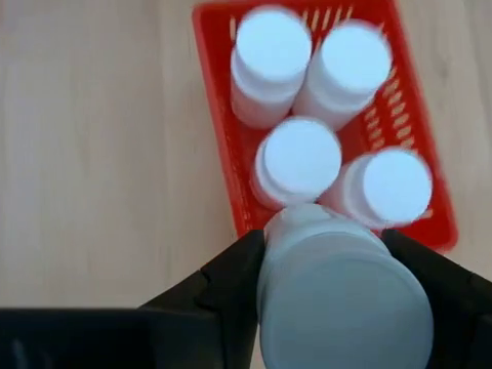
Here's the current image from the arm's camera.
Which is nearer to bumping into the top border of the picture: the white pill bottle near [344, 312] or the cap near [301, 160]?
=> the cap
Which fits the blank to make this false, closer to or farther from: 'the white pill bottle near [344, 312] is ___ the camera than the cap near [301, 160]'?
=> farther from
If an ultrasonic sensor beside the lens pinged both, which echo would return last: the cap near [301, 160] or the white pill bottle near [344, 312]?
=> the cap
